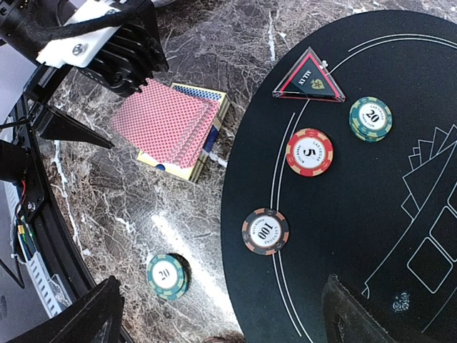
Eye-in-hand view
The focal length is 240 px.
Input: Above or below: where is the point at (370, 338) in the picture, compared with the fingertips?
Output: below
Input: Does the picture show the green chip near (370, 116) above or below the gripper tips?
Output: above
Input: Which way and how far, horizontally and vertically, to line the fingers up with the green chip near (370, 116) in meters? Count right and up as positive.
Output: [0.131, 0.052]
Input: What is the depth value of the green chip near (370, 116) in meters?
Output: 0.187
